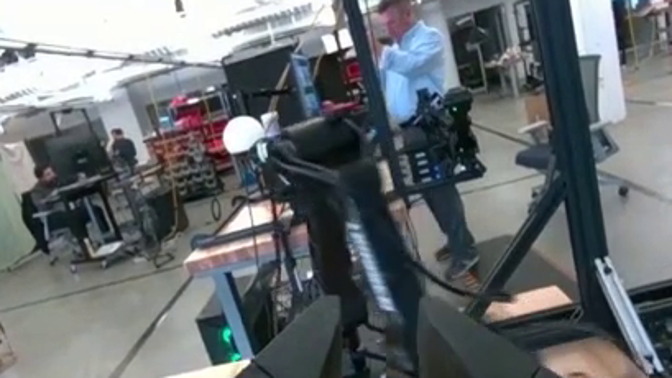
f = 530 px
Hey, which is nearer the camera, the point at (125, 68) or the point at (332, 235)?
Answer: the point at (332, 235)
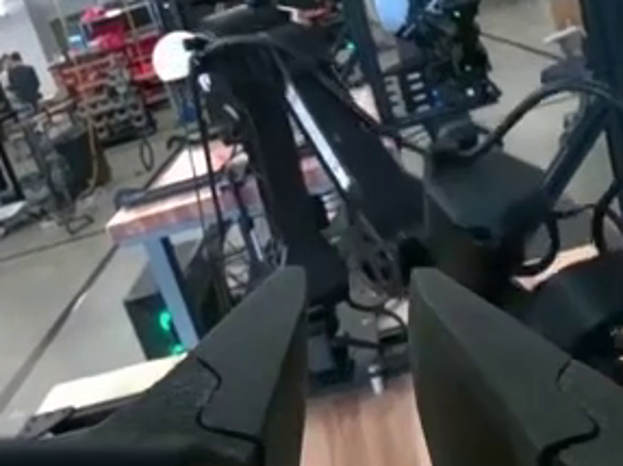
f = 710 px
Hey, which is nearer the camera, the point at (287, 122) or the point at (113, 324)?
Answer: the point at (287, 122)
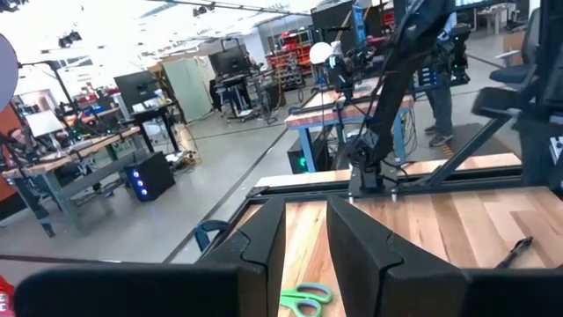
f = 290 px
Hey, which is nearer the camera, the point at (96, 59) or the point at (94, 239)?
Answer: the point at (94, 239)
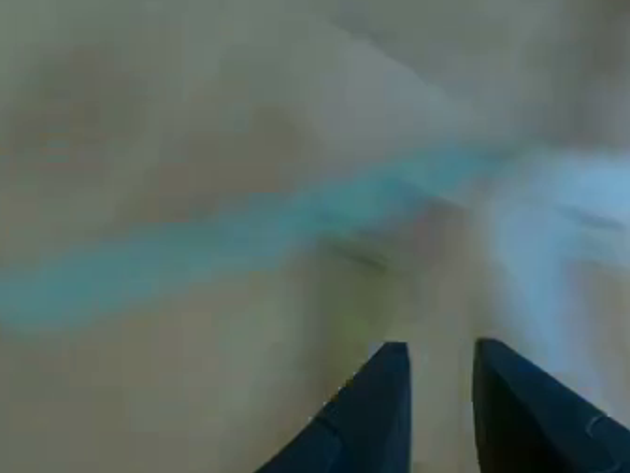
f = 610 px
Hey, which is nearer the camera, the point at (36, 262) or the point at (623, 462)?
Answer: the point at (623, 462)
